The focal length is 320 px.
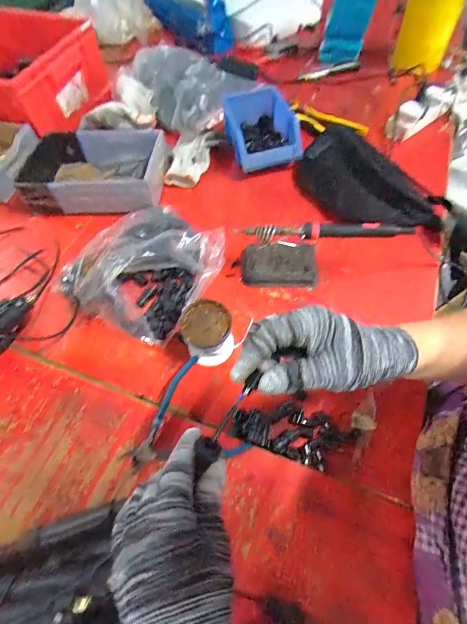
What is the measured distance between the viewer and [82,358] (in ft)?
1.541

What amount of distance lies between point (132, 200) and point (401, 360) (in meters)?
0.514

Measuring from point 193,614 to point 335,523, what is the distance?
24.2 centimetres

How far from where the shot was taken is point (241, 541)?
1.129ft

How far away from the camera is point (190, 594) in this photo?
175 mm

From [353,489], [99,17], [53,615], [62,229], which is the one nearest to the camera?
[53,615]

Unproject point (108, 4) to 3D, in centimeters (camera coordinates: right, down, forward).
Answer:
(-35.8, -88.1, 92.2)

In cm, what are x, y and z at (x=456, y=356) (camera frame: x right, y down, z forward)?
(19.8, 4.0, 28.5)

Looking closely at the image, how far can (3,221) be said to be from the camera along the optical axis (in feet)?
2.016

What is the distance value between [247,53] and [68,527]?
111.7 cm

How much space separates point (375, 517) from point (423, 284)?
342 millimetres

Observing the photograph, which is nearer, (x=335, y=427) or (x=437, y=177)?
(x=335, y=427)

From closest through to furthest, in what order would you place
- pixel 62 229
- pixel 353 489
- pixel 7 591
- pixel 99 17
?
1. pixel 7 591
2. pixel 353 489
3. pixel 62 229
4. pixel 99 17

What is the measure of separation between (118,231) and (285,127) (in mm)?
392

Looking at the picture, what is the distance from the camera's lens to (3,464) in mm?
398

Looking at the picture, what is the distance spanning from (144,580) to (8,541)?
268mm

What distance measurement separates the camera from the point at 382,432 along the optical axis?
404mm

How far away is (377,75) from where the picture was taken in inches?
28.94

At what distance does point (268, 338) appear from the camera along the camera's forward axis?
241mm

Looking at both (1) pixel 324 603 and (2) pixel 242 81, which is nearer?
(1) pixel 324 603

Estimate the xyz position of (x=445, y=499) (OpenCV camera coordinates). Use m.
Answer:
(0.207, 0.183, 0.314)

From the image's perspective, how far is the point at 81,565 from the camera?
0.973ft

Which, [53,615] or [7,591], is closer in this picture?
[53,615]
